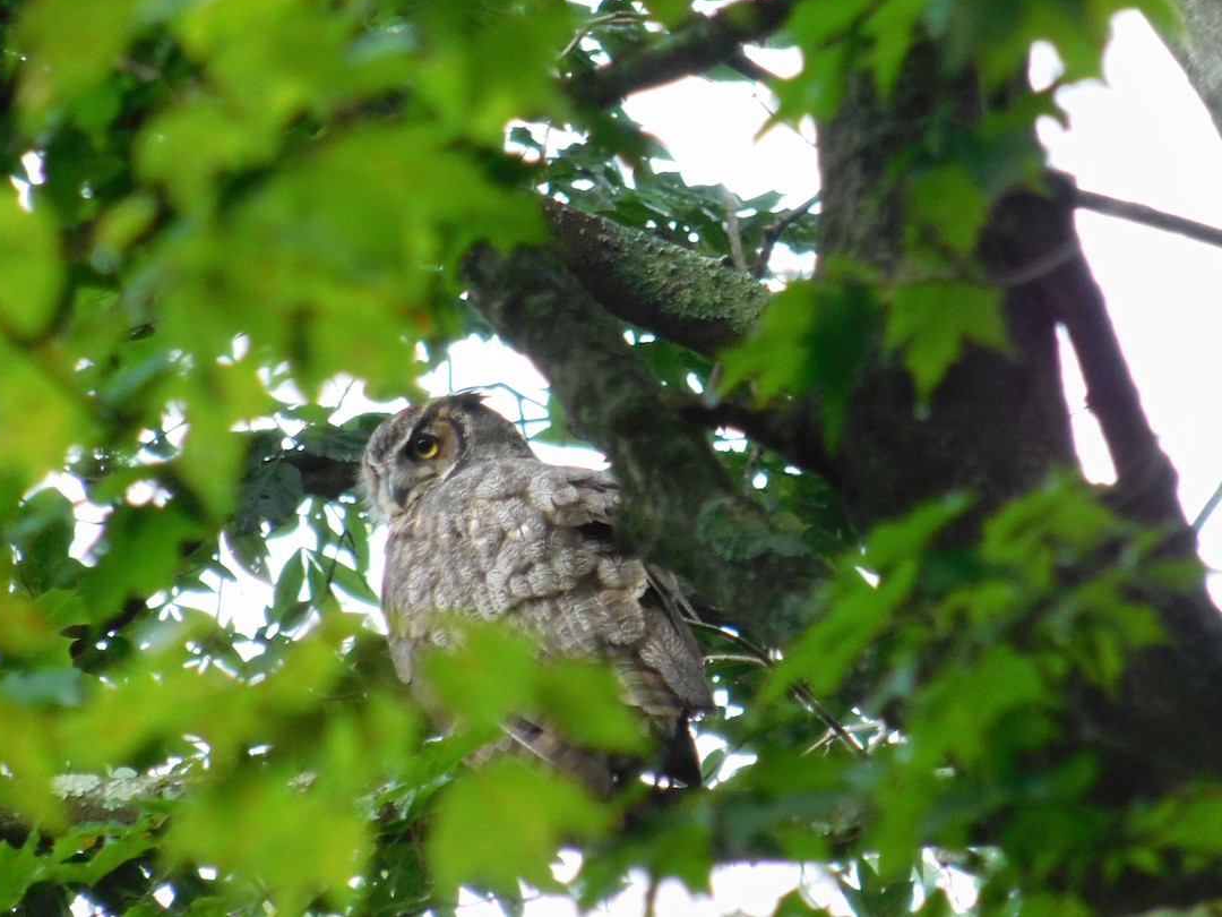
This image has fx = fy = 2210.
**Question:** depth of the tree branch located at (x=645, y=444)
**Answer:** 2.3m

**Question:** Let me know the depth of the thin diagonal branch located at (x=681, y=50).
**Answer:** 2.2m

